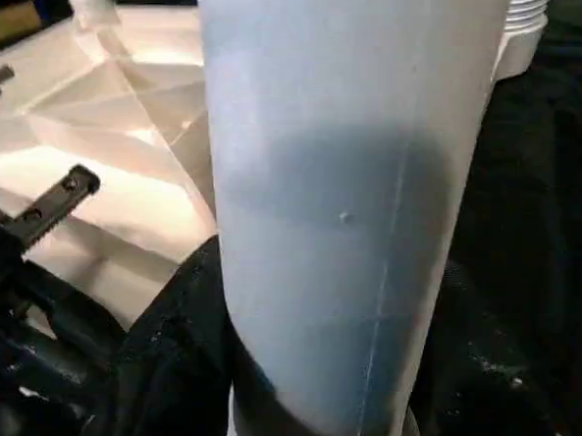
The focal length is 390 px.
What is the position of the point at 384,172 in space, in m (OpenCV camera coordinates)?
(0.012, -0.006, 0.049)

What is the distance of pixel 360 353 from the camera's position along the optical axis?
6.3 centimetres

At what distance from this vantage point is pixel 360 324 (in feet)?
0.198

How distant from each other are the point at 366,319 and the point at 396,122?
0.030 meters

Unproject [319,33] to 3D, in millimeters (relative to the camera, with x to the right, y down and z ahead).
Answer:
(3, -20, 43)

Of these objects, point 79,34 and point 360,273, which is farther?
point 79,34

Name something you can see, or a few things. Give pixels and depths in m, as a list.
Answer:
- leg (345, 209): 0.052 m

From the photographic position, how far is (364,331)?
0.061 meters

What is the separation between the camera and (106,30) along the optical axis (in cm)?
44.1

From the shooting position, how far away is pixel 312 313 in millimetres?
60

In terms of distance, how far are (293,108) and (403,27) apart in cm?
1.5

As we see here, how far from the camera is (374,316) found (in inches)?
2.36

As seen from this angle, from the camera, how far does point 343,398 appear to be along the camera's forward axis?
0.068 meters

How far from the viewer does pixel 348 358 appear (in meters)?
0.064

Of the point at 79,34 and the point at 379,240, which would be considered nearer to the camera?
the point at 379,240
